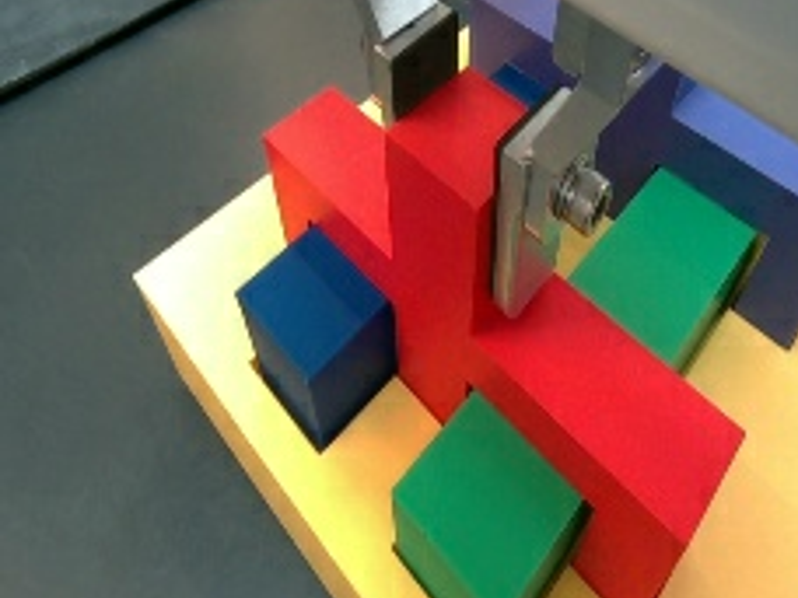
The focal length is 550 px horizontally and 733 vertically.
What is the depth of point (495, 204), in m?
0.12
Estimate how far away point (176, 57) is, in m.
0.37
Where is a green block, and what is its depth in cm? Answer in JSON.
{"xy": [484, 522], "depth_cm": 13.1}
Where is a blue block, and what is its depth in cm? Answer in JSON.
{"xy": [323, 333], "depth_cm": 16.0}
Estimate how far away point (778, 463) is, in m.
0.17
